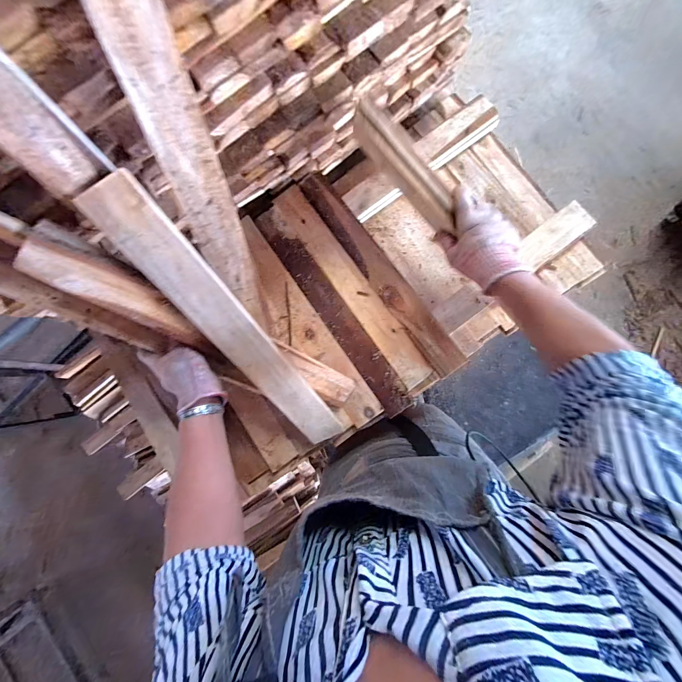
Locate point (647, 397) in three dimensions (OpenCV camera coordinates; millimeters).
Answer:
(275, 50, 262)

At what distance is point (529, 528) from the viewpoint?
20.7 centimetres

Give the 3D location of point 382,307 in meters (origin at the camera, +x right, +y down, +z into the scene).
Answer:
(0.082, -0.066, 0.578)

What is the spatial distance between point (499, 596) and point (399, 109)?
2.636ft

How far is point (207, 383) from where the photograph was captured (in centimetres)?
42.6

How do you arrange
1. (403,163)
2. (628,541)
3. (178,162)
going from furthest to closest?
(403,163) → (178,162) → (628,541)

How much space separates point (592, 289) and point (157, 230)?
2.76 metres

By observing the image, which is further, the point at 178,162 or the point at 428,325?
the point at 428,325

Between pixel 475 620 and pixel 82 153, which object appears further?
pixel 82 153

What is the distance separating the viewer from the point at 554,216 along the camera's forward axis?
1.951ft

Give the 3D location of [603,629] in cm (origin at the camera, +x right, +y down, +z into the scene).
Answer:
(11.7, 12.9, 13.0)

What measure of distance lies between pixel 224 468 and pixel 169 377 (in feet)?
0.49

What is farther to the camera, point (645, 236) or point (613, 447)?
point (645, 236)

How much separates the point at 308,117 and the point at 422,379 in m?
0.52

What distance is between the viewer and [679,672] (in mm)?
117

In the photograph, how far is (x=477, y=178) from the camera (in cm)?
65.0

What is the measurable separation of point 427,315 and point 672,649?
1.577 feet

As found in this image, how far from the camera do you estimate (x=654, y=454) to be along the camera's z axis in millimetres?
216

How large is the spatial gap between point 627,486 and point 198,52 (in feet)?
2.01

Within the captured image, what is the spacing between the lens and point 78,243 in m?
0.34

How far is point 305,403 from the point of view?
0.49 meters

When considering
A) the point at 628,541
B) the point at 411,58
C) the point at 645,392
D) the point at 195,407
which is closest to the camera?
the point at 628,541

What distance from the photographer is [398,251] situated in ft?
2.15
